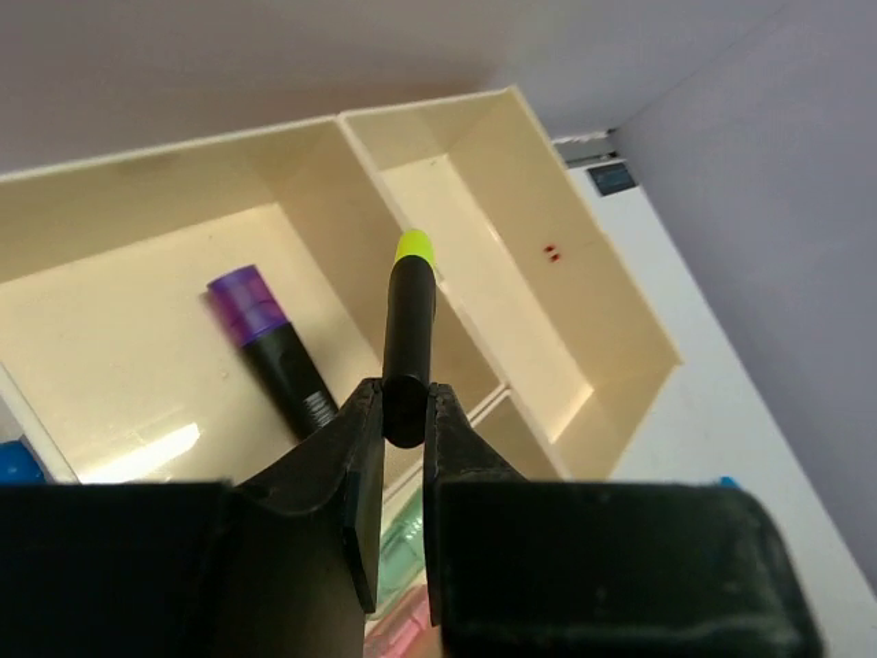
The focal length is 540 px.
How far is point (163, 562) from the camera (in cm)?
3.1
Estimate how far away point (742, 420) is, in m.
0.571
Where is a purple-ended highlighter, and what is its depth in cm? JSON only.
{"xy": [248, 309], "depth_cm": 24.0}
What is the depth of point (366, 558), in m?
0.081
